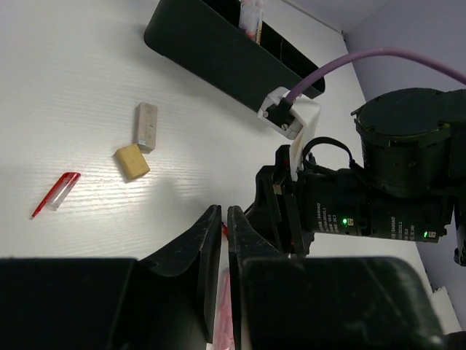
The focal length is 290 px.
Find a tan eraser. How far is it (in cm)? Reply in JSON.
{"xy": [135, 167], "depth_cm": 28.3}
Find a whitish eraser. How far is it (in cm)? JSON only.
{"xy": [146, 111], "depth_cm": 31.2}
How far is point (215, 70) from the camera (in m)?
0.377
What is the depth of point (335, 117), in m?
0.605
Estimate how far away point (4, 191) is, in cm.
22.2
